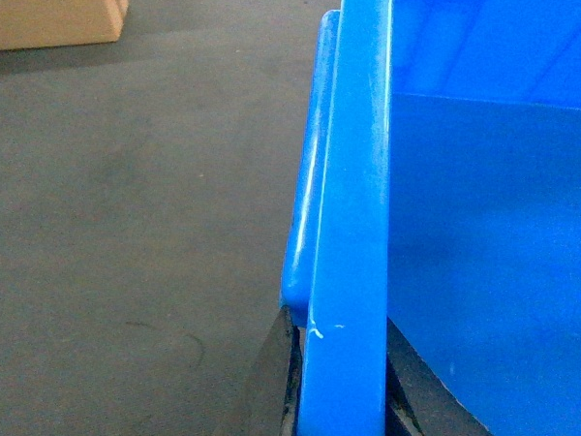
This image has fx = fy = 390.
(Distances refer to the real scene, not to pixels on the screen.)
Measured point to point, the spot at pixel column 337, row 377 and the spot at pixel column 247, row 296 are 35 centimeters apart.
The z-distance from the camera to the spot at pixel column 250, row 40 is 89 centimeters.
The direct distance between the spot at pixel column 447, row 323 and the spot at pixel column 109, row 342 works out to 31 centimeters.
The range from the camera to the spot at pixel column 247, row 296 is 40 centimeters.
The spot at pixel column 337, row 377 is at a depth of 7 centimeters.
Looking through the camera, the spot at pixel column 470, row 185 is about 27 centimeters away.
The straight-line distance between the spot at pixel column 470, row 185 and the spot at pixel column 250, row 40 is 76 centimeters.
Comparing how far the spot at pixel column 56, row 133 and the spot at pixel column 447, row 323 are from the camera, the farther is the spot at pixel column 56, row 133.
